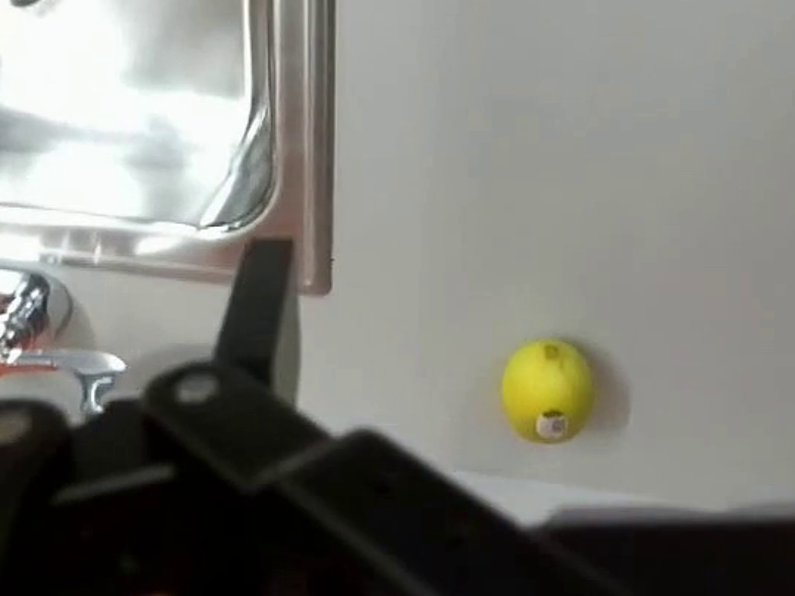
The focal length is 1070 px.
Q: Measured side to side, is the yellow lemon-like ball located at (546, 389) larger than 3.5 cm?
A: Yes
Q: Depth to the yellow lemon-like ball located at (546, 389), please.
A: Around 61.2 cm
